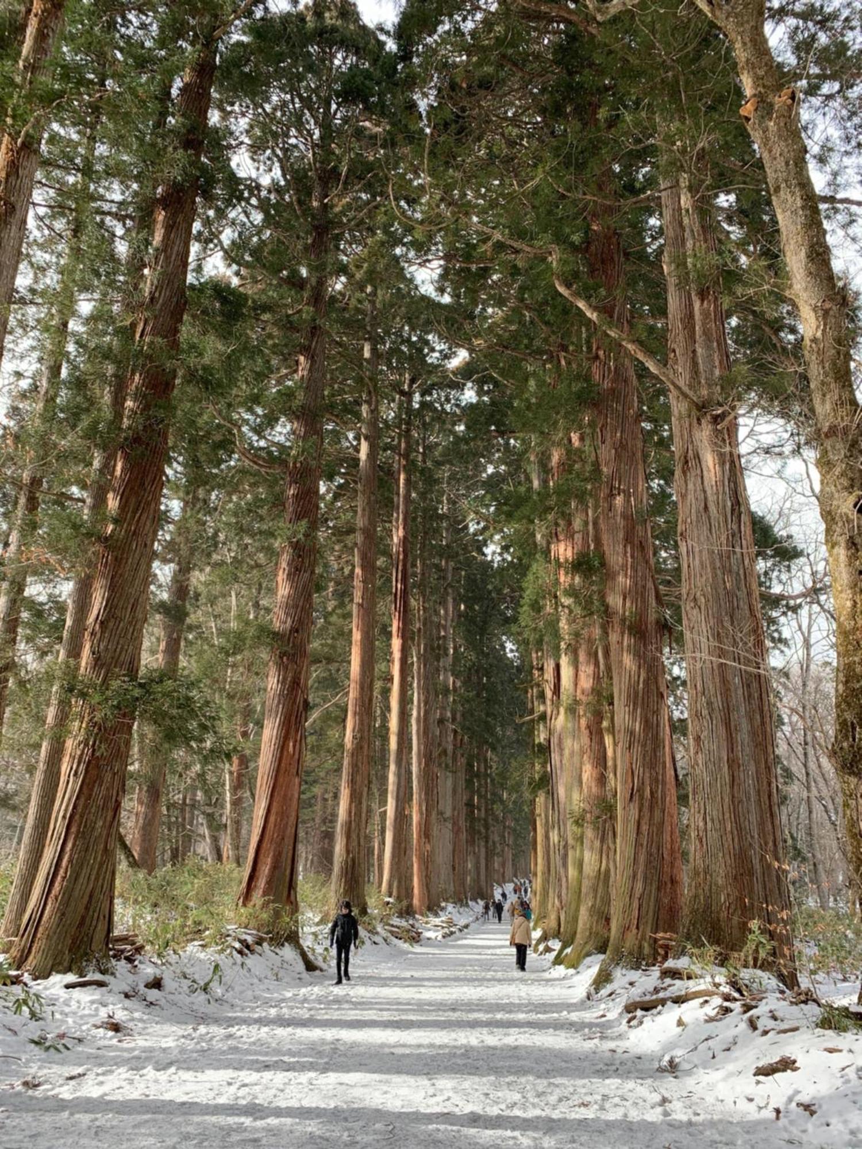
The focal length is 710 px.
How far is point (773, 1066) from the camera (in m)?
3.87
